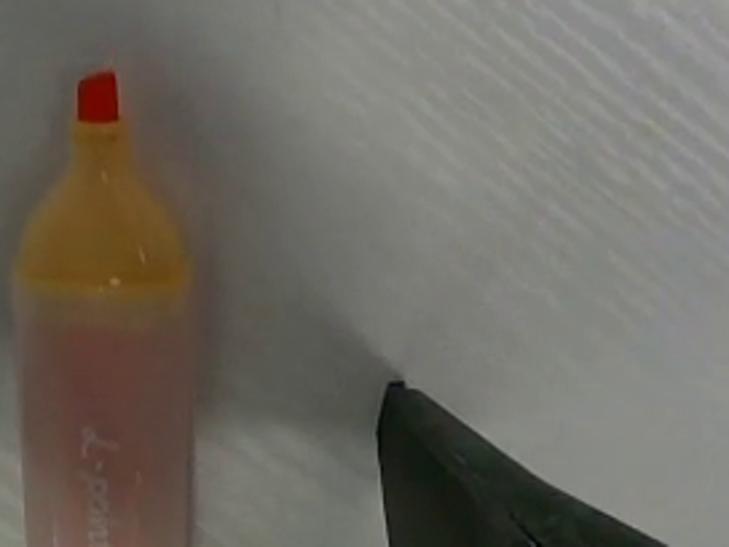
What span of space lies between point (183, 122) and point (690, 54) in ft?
0.208

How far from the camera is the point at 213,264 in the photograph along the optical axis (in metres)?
0.145

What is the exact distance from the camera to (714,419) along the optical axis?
0.157 m

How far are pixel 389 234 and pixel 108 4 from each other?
4.8cm

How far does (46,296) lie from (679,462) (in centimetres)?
9.3

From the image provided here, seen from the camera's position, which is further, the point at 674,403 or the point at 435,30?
the point at 674,403

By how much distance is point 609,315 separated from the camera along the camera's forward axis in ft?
0.493

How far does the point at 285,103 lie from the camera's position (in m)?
0.137

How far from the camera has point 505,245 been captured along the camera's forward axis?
0.146 metres

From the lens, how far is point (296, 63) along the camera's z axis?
0.444ft

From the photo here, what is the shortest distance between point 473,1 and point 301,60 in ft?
0.073

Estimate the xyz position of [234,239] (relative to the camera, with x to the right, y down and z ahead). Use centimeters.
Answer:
(-1.8, -0.5, 14.4)

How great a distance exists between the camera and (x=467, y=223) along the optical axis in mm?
145

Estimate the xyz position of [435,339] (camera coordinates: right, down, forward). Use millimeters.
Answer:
(9, 9, 151)

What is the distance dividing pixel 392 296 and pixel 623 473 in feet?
0.144

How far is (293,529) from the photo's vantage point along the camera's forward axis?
163 millimetres

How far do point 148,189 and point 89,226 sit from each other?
1.1 centimetres

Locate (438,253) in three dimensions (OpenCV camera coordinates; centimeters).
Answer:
(0.9, -0.3, 14.6)

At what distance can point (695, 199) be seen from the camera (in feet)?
0.474
